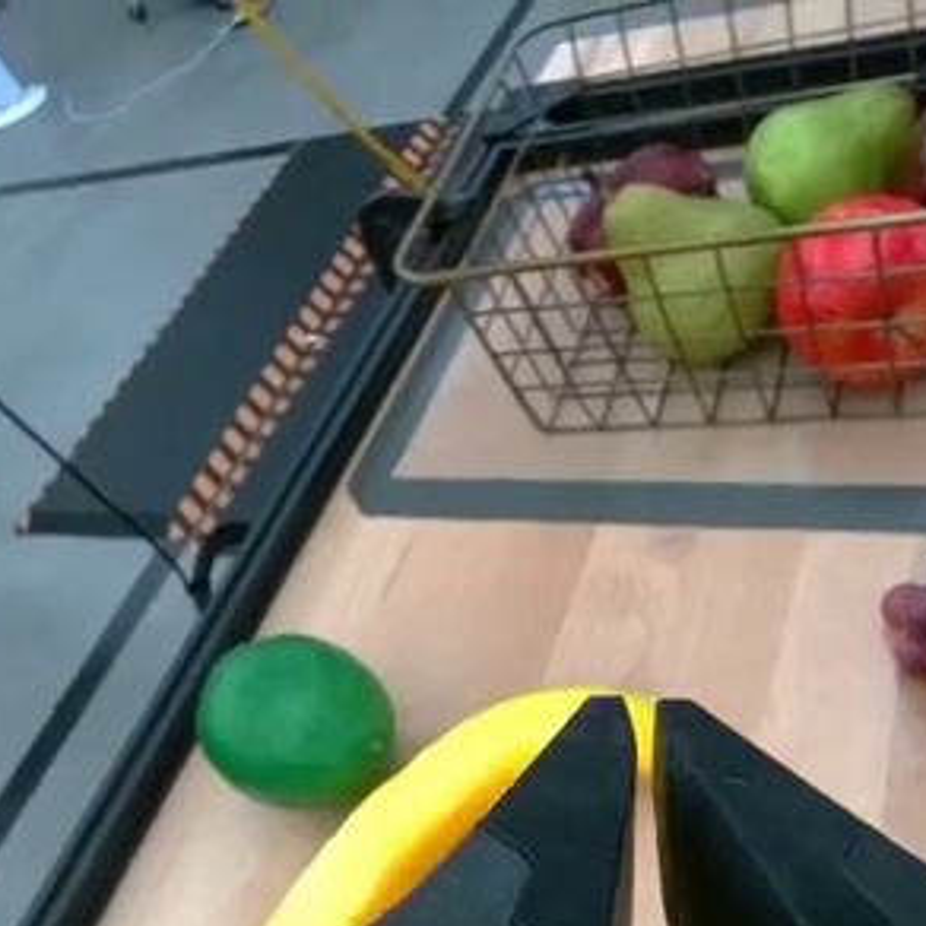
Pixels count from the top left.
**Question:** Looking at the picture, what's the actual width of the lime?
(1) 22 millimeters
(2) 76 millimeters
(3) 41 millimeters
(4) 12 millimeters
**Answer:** (2) 76 millimeters

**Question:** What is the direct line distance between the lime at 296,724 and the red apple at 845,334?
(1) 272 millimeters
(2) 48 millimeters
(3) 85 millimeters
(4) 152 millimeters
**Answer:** (1) 272 millimeters

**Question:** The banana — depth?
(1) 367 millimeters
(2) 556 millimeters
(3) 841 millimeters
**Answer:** (1) 367 millimeters

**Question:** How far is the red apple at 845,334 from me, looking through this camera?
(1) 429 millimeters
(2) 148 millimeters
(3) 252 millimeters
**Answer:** (1) 429 millimeters

